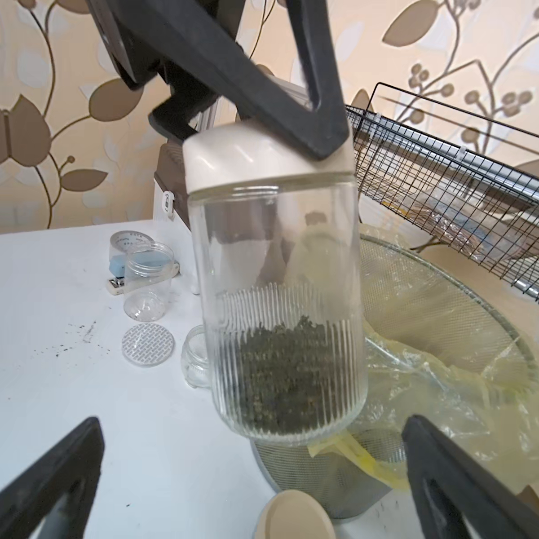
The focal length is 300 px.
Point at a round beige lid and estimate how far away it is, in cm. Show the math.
Location: (294, 517)
Edge pixels: (261, 514), (326, 514)
Size in pixels = 326 - 261 = 65 px
True size ≈ 7.3 cm
Distance = focal length * true size / size in pixels = 300 * 7.3 / 65 = 33.7 cm
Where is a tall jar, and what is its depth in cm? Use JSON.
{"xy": [262, 192], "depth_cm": 10.4}
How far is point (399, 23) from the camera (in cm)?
53.4
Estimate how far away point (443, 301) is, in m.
0.394
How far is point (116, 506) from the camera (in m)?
0.343
